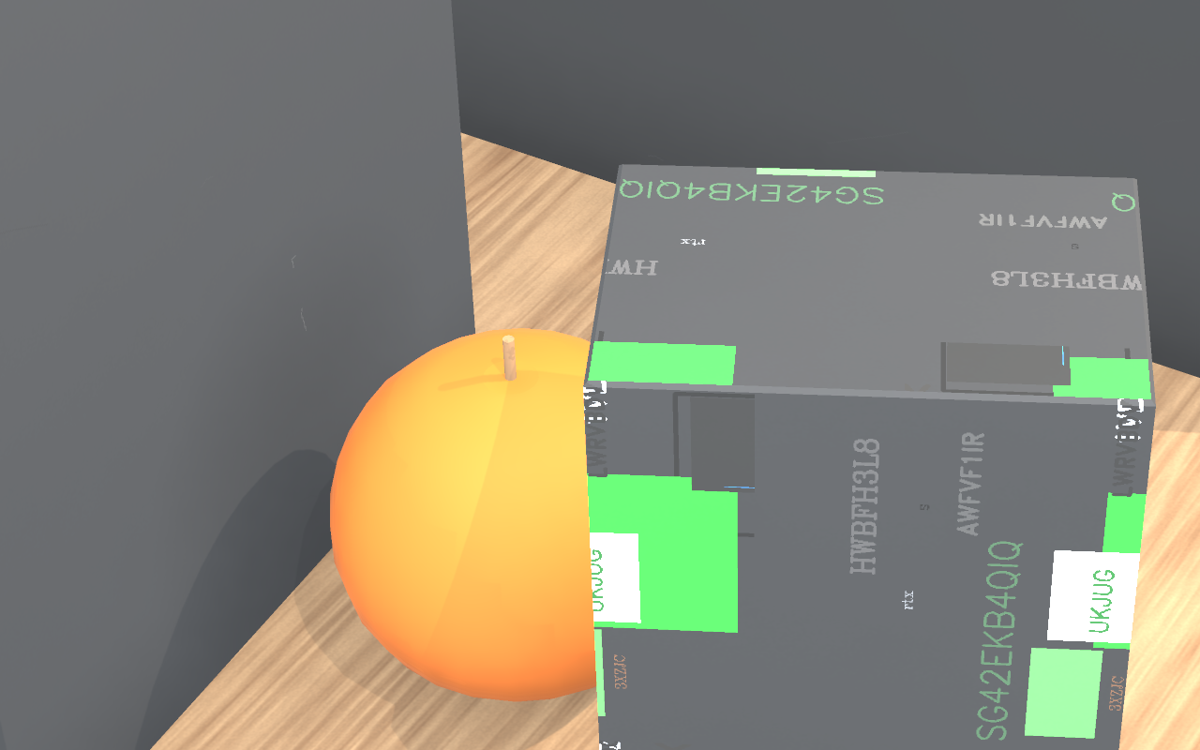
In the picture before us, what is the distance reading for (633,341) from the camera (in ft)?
1.61

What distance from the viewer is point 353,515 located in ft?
2.05

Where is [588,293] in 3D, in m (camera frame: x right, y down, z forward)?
(-0.003, -0.021, 0.775)

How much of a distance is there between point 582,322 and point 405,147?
0.10 metres

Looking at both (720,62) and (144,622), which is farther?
(720,62)

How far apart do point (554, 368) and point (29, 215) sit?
4.96 inches

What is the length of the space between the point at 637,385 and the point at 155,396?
16.1 centimetres

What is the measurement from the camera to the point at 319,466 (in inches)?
26.84

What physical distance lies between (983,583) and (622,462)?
6.6 cm

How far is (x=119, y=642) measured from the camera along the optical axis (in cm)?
62.4

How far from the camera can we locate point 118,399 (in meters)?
0.60

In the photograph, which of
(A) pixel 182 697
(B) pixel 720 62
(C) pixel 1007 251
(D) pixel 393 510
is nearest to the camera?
(C) pixel 1007 251

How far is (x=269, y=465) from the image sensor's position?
661 millimetres

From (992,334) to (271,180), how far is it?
0.20m

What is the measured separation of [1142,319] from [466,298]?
0.27 metres

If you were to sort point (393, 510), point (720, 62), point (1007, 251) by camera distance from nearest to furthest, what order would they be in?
point (1007, 251) → point (393, 510) → point (720, 62)

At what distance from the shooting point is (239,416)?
0.64 meters

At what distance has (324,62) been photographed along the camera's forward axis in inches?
24.95

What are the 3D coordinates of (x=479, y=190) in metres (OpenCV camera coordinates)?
(-0.033, -0.051, 0.815)

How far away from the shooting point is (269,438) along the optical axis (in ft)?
2.16

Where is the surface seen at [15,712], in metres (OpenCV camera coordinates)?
(-0.118, 0.068, 0.595)

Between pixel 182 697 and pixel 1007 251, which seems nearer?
pixel 1007 251
